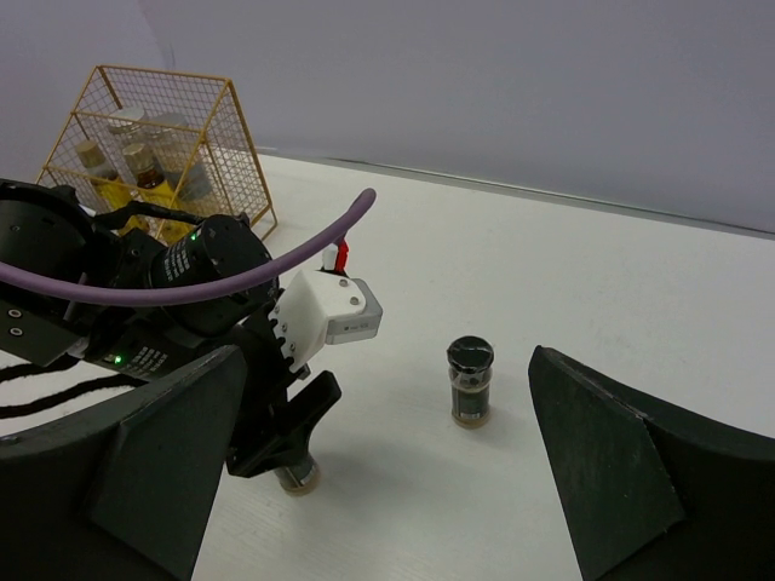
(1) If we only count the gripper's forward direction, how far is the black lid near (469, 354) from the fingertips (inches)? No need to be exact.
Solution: 6 inches
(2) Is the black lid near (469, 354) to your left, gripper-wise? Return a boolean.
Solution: false
